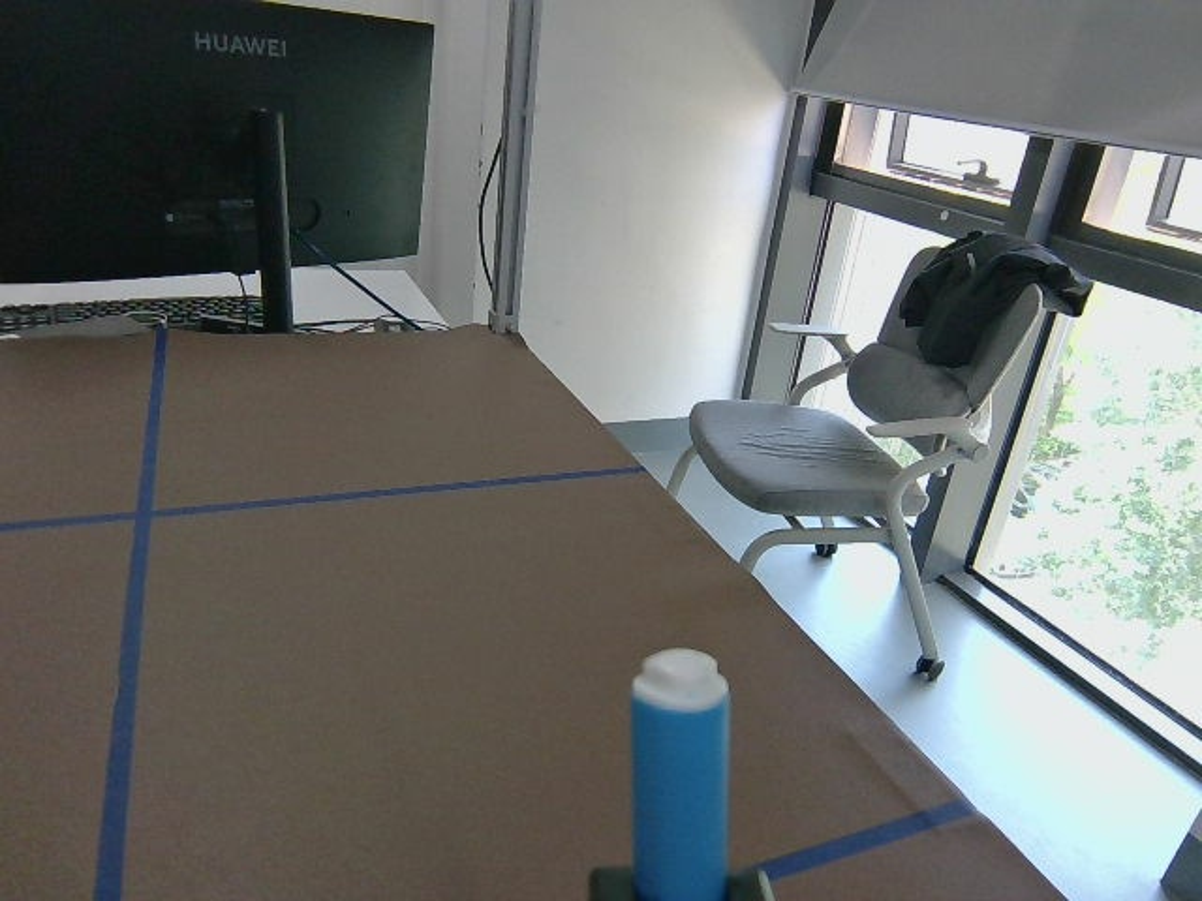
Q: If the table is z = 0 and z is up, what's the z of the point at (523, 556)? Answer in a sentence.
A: Its height is 0.0 centimeters.
